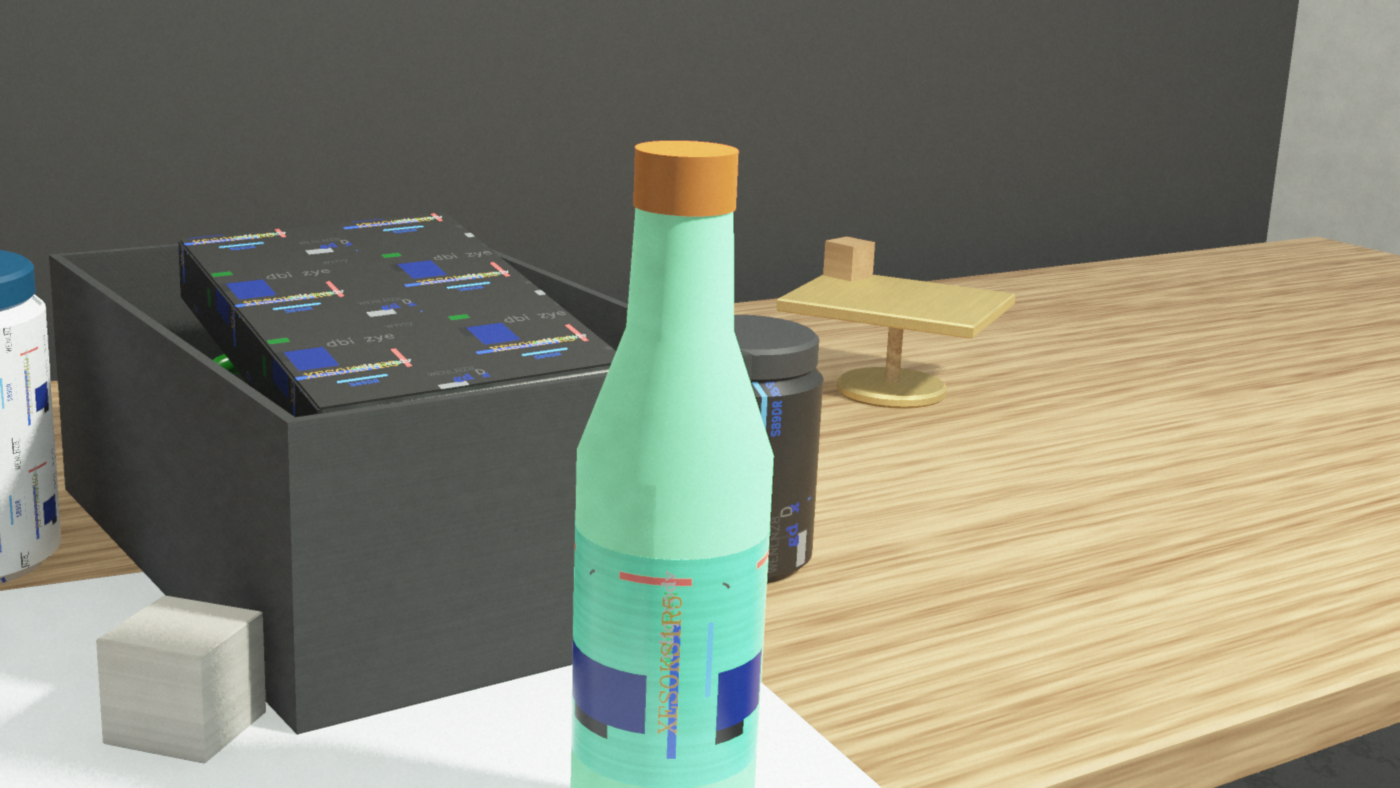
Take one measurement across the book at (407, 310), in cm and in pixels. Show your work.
Actual size ≈ 15.0 cm
Edges: (207, 331), (548, 296)
Apparent size = √((548 - 207)² + (331 - 296)²) = 343 px
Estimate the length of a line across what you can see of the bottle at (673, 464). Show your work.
Actual size ≈ 5.8 cm
Edges: (577, 463), (772, 467)
Apparent size = √((772 - 577)² + (467 - 463)²) = 195 px
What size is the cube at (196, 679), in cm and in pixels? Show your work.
Actual size ≈ 5.8 cm
Edges: (99, 682), (264, 677)
Apparent size = √((264 - 99)² + (682 - 677)²) = 165 px
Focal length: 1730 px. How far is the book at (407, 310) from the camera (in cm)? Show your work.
Distance from the camera = focal length · actual size / apparent size = 1730 · 15.0 / 343 = 75.7 cm
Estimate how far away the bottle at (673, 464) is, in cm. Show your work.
Distance from the camera = focal length · actual size / apparent size = 1730 · 5.8 / 195 = 51.5 cm
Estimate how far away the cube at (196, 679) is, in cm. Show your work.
Distance from the camera = focal length · actual size / apparent size = 1730 · 5.8 / 165 = 60.8 cm
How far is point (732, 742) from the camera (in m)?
0.533
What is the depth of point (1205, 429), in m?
1.045
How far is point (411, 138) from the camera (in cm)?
120.4
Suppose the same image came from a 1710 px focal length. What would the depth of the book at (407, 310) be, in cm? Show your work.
Distance from the camera = focal length · actual size / apparent size = 1710 · 15.0 / 343 = 74.8 cm
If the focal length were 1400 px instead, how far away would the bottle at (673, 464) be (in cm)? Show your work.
Distance from the camera = focal length · actual size / apparent size = 1400 · 5.8 / 195 = 41.6 cm
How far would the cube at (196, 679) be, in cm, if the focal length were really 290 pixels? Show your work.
Distance from the camera = focal length · actual size / apparent size = 290 · 5.8 / 165 = 10.2 cm
